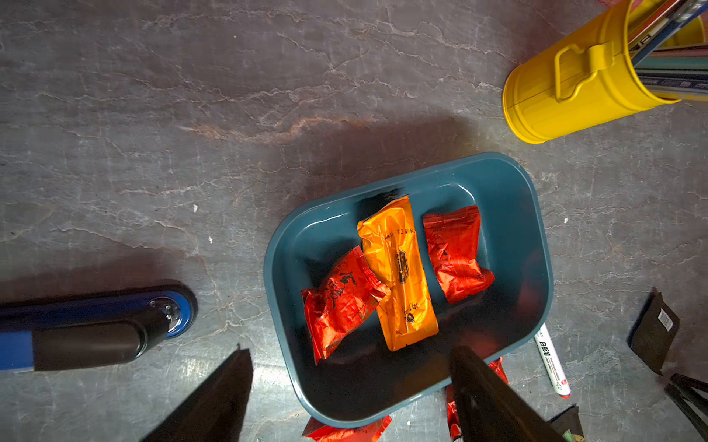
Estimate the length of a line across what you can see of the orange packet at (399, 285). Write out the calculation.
Real span ~ 12.2 cm
Edges: (382, 209), (413, 343)
Span in pixels = sqrt((413 - 382)**2 + (343 - 209)**2) = 138 px
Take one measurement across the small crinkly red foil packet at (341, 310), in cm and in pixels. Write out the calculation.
Real span ~ 4.6 cm
Edges: (320, 284), (356, 328)
Span in pixels = sqrt((356 - 320)**2 + (328 - 284)**2) = 57 px
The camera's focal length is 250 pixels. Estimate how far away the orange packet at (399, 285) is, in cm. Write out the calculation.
Depth = focal length * real span / span in pixels = 250 * 12.2 / 138 = 22.1 cm
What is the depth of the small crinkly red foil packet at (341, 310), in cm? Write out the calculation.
Depth = focal length * real span / span in pixels = 250 * 4.6 / 57 = 20.2 cm
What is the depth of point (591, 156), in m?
0.330
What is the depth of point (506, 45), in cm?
29.7
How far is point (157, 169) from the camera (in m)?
0.212
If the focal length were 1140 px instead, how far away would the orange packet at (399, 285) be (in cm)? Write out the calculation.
Depth = focal length * real span / span in pixels = 1140 * 12.2 / 138 = 100.8 cm
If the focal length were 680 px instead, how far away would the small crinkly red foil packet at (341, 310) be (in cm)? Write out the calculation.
Depth = focal length * real span / span in pixels = 680 * 4.6 / 57 = 54.9 cm
